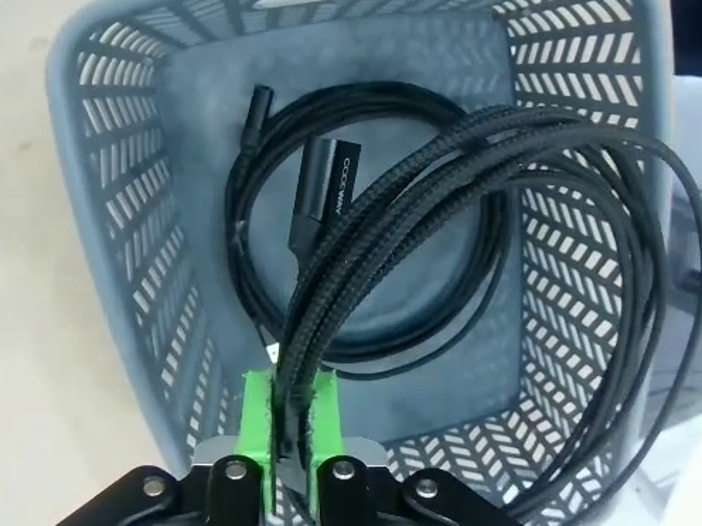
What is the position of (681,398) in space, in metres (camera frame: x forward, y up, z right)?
(1.629, -0.512, 1.250)

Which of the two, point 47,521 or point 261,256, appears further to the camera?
point 47,521

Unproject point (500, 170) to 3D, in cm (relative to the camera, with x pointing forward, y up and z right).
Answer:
(12.1, 2.3, 3.6)

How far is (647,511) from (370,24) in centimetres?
83.3

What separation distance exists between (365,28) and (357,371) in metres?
0.211

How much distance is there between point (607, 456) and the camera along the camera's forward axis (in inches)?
10.05

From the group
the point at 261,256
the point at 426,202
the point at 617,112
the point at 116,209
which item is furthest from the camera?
the point at 261,256

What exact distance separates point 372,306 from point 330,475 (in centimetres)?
22.3

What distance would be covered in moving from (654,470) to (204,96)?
72.30 inches

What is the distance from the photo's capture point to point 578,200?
0.816 ft

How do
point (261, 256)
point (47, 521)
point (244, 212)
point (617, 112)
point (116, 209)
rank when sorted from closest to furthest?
point (116, 209) < point (617, 112) < point (244, 212) < point (261, 256) < point (47, 521)

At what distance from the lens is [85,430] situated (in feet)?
1.042

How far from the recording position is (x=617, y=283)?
8.96 inches

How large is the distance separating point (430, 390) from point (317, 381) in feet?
0.752

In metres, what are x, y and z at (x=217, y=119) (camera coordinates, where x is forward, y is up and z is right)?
(0.262, 0.076, -0.072)

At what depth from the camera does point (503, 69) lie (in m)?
0.279

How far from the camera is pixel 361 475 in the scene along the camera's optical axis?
9.6 cm

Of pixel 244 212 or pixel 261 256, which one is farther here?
pixel 261 256

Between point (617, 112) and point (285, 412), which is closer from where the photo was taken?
point (285, 412)

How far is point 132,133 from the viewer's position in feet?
0.672

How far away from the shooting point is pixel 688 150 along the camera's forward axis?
1277 mm

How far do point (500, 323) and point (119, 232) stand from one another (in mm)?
254

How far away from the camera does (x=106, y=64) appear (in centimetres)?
17.1
